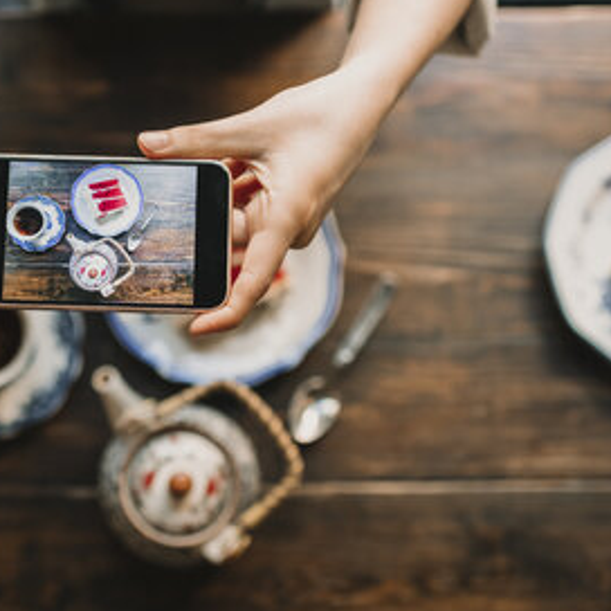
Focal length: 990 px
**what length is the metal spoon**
About 133 mm.

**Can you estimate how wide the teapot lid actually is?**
About 74 mm.

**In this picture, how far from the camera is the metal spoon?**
About 688 mm.

